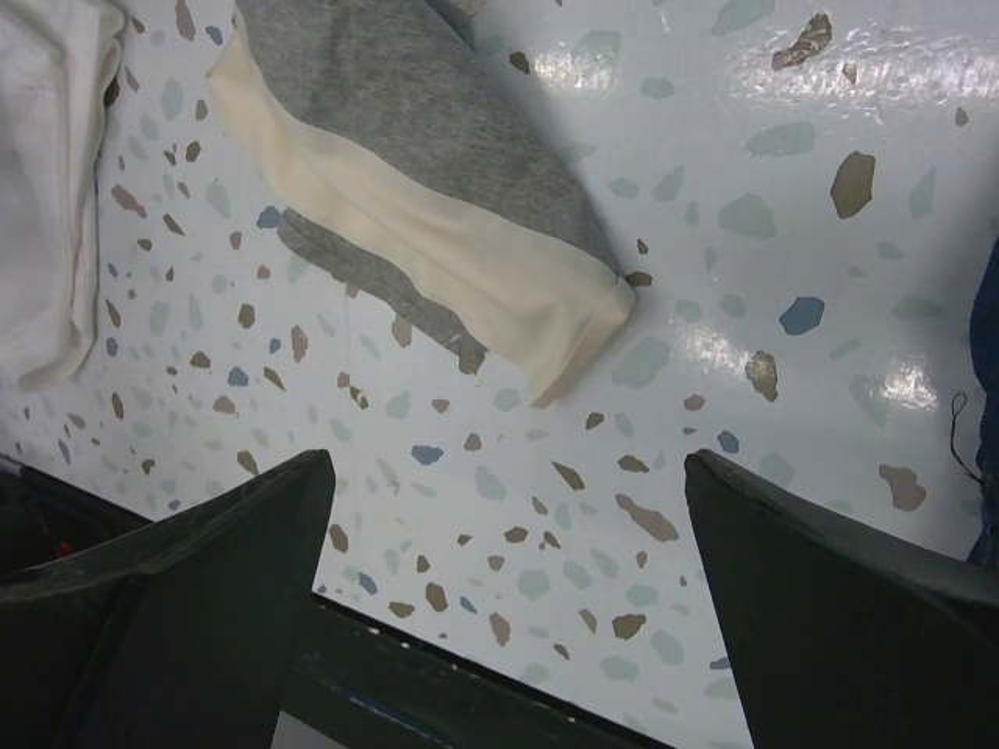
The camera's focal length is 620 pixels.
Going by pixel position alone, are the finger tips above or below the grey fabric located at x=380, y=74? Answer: Below.
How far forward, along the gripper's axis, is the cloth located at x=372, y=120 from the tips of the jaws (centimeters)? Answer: 14.2cm.
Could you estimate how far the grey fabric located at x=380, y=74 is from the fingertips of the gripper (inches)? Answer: 6.0in.
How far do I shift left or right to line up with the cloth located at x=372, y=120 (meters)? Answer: Left 0.052m.
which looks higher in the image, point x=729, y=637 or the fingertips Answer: The fingertips.
